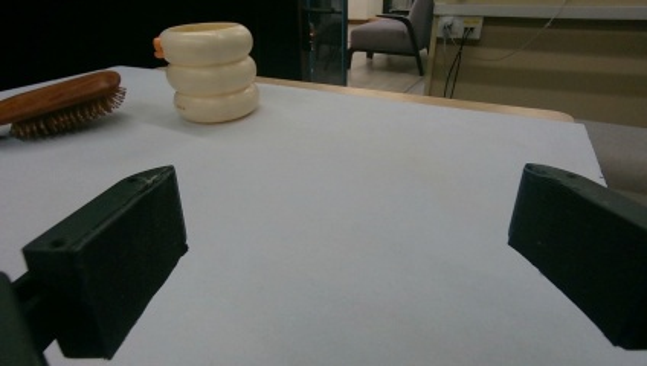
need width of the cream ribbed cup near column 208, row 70 10.1 cm
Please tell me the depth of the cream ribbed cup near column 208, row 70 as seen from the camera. 35.6 cm
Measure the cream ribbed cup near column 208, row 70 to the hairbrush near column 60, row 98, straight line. 15.9 cm
